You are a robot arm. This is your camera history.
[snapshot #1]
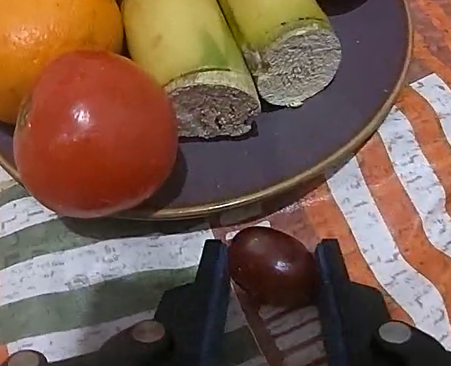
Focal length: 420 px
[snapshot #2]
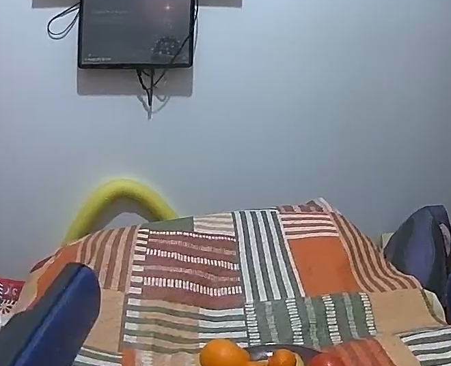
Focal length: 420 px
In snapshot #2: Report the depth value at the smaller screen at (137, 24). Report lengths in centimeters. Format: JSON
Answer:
{"result_cm": 128.2}
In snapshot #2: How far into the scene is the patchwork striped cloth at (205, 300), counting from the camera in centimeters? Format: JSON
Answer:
{"result_cm": 69.3}
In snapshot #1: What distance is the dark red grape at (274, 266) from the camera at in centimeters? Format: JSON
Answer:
{"result_cm": 11.2}
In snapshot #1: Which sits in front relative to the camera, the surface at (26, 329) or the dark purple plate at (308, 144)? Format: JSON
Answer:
{"result": "surface at (26, 329)"}
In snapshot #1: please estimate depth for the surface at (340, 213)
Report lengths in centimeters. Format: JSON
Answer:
{"result_cm": 13.4}
